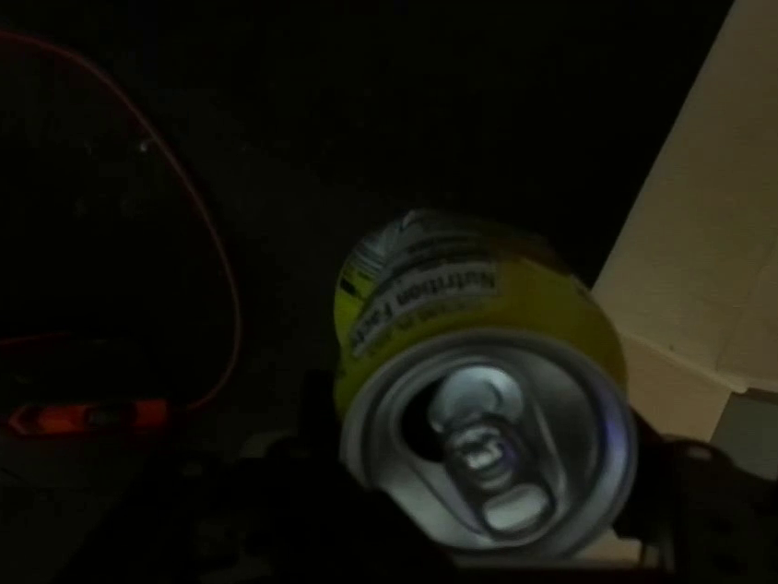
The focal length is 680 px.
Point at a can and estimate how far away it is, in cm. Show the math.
Pixel: (484, 409)
Edge pixels: (335, 383), (623, 383)
Size in the image = 623 - 335 = 288 px
Real size ~ 5.5 cm
Depth = focal length * real size / size in the image = 680 * 5.5 / 288 = 13.0 cm
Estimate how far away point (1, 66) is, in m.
0.28
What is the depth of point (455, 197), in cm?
30.9
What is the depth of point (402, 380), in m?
0.13
